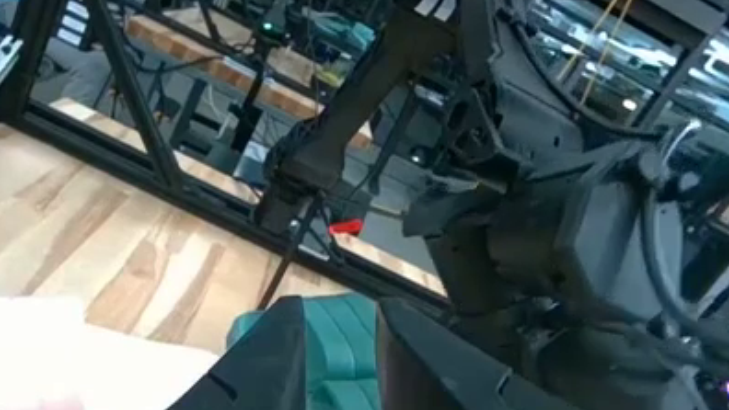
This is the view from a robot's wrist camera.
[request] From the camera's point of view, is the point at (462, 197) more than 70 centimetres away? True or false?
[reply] False.
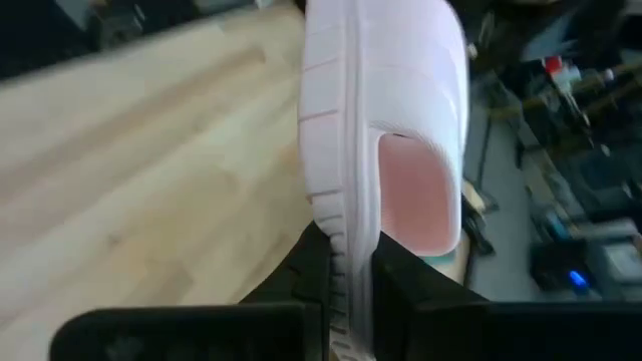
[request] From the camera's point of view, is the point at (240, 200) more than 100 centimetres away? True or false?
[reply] False.
